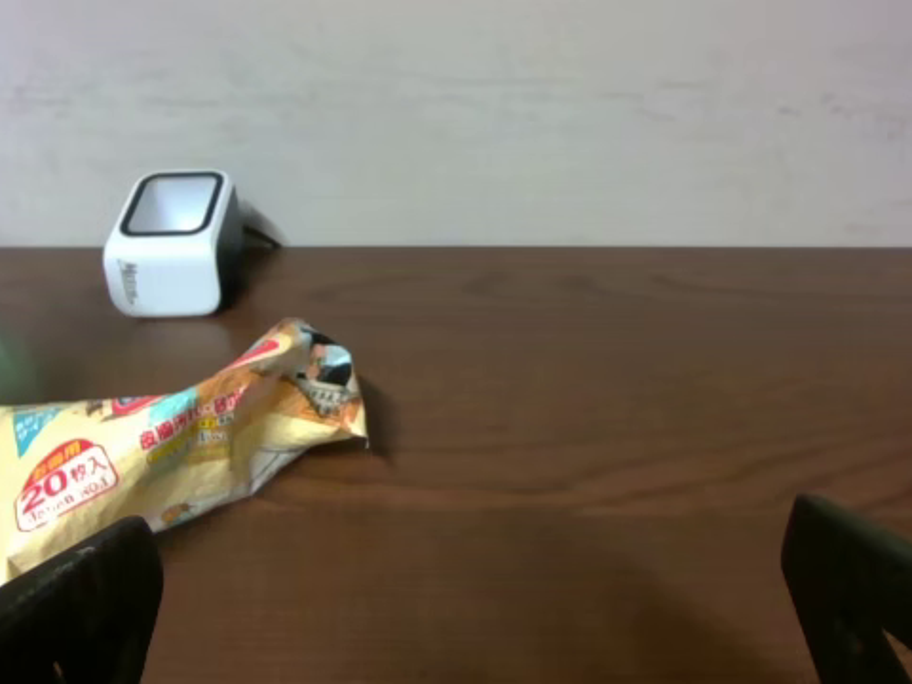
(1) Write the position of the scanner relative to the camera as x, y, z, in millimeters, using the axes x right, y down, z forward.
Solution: (-215, -72, 464)
